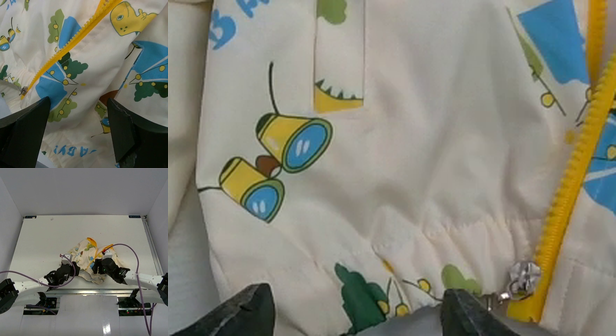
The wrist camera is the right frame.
Input: How far across, left or right, is the yellow zip @ (577, 171) from the jaws? Answer in centimetres. A rough figure will do.
Output: right 7
Input: fingertips to the yellow zip @ (577, 171), forward component along the gripper's axis only? Answer in centimetres. A rough figure will do.
Output: 5
